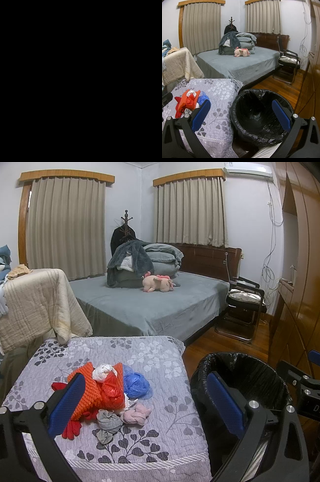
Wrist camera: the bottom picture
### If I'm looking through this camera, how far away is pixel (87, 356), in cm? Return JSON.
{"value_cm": 48.7}

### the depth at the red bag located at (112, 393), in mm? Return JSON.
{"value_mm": 268}

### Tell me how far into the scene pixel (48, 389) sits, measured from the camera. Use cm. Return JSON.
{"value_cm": 32.4}

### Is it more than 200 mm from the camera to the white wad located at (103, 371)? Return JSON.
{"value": true}

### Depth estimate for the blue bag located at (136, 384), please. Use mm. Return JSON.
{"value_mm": 357}

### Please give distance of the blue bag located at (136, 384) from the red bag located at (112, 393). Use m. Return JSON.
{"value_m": 0.097}

